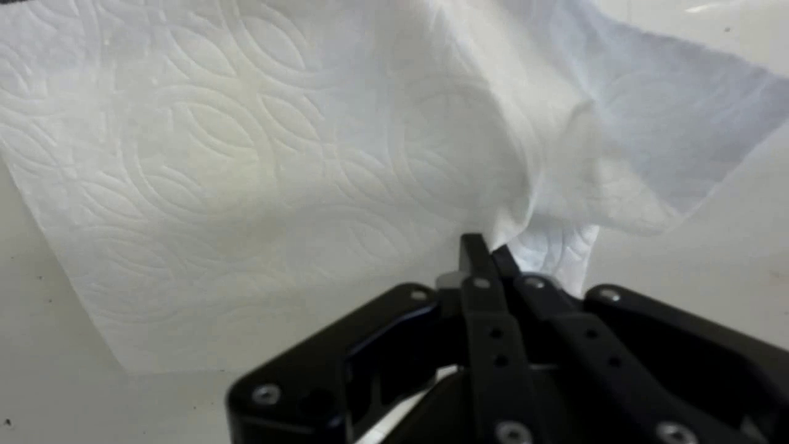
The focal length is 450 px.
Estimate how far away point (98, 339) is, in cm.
23.2
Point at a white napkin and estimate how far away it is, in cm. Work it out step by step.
Pixel: (290, 179)
Edge pixels: (17, 185), (714, 185)
Apparent size = 714 - 17 = 697 px
Physical size ≈ 28.1 cm
Depth = focal length × physical size / apparent size = 450 × 28.1 / 697 = 18.1 cm
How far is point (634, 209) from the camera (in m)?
0.18
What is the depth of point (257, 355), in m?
0.23
